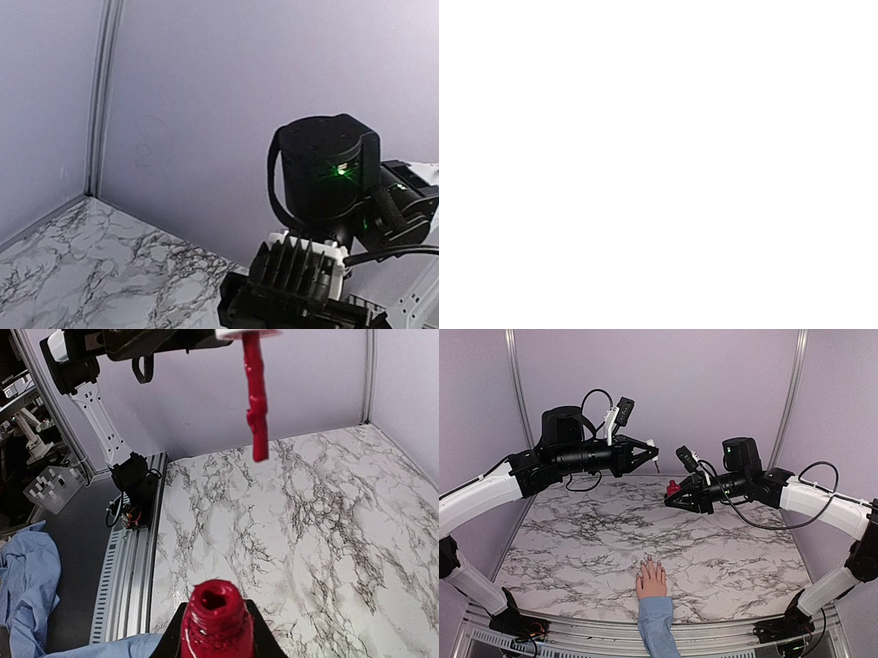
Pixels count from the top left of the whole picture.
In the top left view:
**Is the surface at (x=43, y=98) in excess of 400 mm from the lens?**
Yes.

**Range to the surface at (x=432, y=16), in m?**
Approximately 0.511 m.

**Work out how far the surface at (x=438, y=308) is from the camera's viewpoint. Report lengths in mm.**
Approximately 663 mm.

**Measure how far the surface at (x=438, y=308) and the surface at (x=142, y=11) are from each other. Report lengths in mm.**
Approximately 981 mm.

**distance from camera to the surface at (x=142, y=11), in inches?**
Approximately 28.1 in.

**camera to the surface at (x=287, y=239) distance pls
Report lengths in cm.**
Approximately 13.7 cm.

